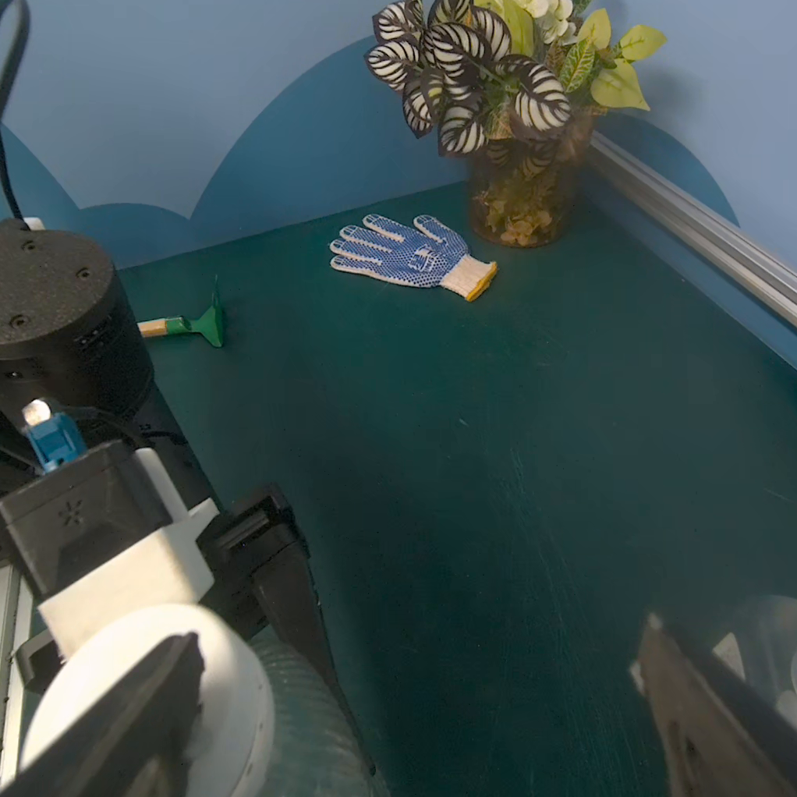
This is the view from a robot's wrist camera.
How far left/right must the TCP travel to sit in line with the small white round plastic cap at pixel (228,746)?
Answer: My estimate is 0.037 metres left.
